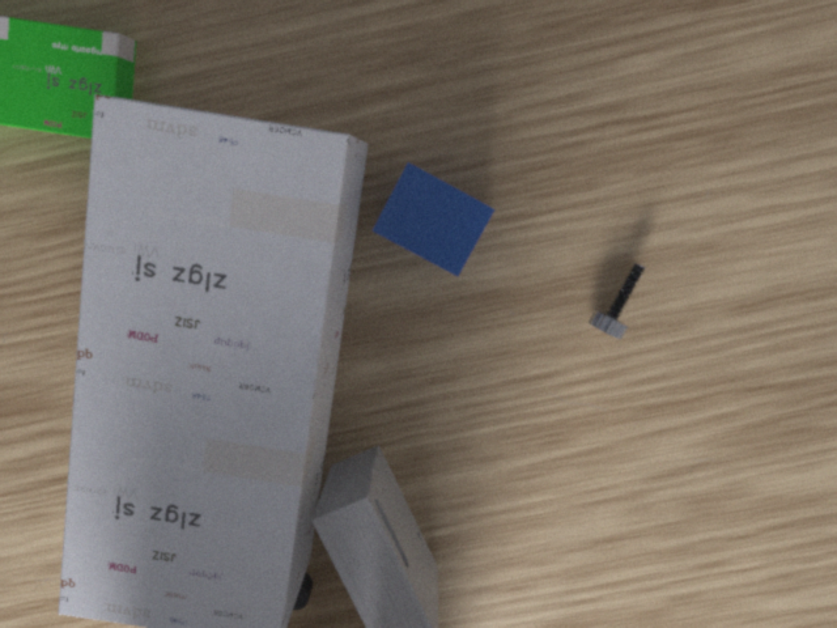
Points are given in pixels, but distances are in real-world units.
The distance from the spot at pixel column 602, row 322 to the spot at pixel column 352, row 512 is 6.2 inches.
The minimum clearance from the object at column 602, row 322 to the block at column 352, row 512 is 5.2 inches.
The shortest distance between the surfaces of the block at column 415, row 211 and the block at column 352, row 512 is 4.3 inches.
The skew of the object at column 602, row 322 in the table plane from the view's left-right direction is 64°.
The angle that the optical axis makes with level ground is 79°.
